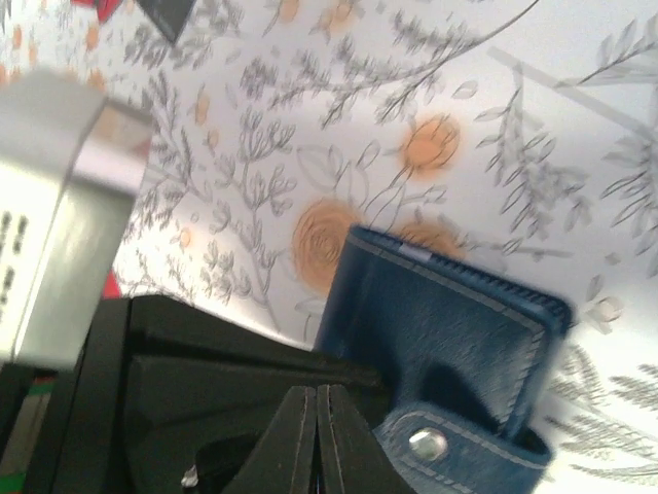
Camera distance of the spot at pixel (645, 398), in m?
About 0.119 m.

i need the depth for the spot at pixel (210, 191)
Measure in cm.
About 22.3 cm.

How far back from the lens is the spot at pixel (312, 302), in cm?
About 18.6 cm.

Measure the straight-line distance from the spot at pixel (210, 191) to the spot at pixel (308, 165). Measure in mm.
About 65 mm.

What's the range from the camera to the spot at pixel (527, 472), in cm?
About 12.0 cm.

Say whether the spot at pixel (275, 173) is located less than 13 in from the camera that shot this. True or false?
True.

